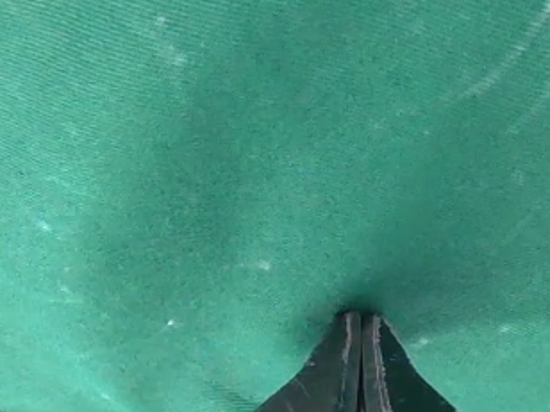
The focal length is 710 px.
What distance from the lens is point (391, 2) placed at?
0.097 m

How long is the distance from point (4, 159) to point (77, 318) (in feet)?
0.135

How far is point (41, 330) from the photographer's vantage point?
159 mm

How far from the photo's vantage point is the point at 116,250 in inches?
5.39

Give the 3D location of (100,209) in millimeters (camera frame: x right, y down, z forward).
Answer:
(-31, 1, 131)

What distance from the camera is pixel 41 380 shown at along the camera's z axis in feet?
0.569

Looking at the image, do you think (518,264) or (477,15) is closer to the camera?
(477,15)

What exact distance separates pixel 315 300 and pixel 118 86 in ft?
0.179

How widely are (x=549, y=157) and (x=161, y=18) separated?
0.062m

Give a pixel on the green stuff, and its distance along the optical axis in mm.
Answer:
[361,238], 126 mm

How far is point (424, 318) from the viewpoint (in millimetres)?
136

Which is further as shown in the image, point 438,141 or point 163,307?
point 163,307

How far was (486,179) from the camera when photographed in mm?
113

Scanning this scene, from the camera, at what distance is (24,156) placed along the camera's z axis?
0.126 metres

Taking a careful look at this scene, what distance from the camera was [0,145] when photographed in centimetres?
12.5

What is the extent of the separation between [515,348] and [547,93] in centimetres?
6.0

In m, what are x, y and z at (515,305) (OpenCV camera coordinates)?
(0.046, 0.019, 0.130)

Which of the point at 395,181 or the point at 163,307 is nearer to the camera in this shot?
the point at 395,181
